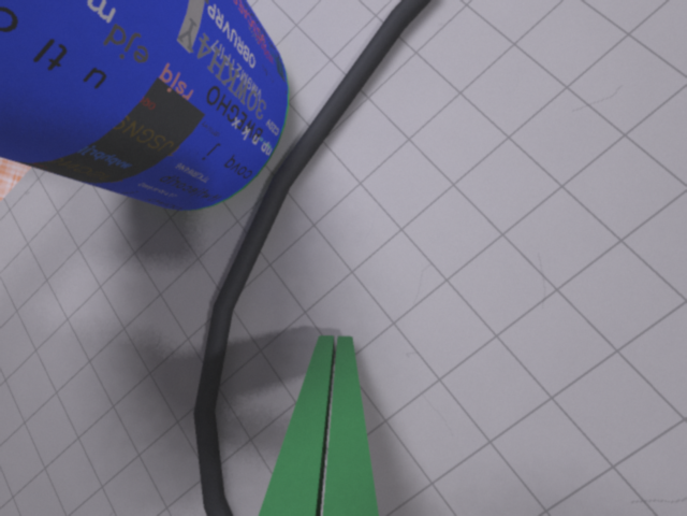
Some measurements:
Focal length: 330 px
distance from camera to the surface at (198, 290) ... 11 cm
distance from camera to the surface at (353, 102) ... 10 cm
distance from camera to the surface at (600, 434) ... 8 cm
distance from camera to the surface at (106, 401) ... 11 cm
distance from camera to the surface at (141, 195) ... 9 cm
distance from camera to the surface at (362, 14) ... 10 cm
